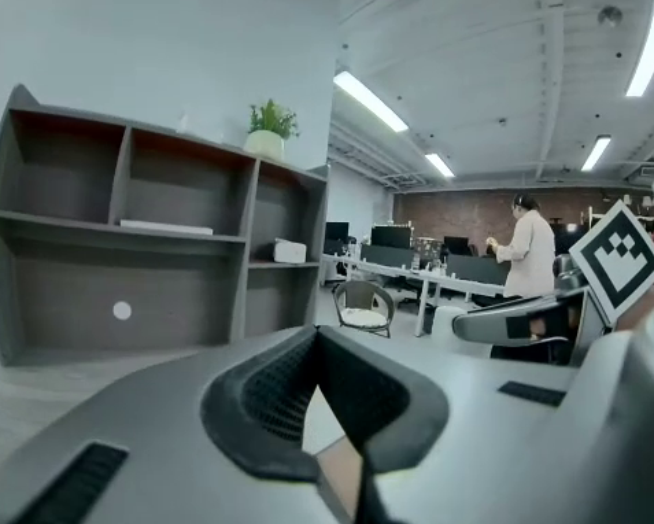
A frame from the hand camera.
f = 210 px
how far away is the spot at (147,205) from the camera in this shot 38.7 cm
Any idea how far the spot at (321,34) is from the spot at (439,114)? 230.6 cm
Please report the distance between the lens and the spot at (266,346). 9.0 cm
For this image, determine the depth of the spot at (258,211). 60.3 cm
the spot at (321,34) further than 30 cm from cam yes
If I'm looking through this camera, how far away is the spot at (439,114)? 212.0 cm
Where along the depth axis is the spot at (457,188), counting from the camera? 411.6 cm
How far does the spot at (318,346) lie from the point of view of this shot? 11.0 cm
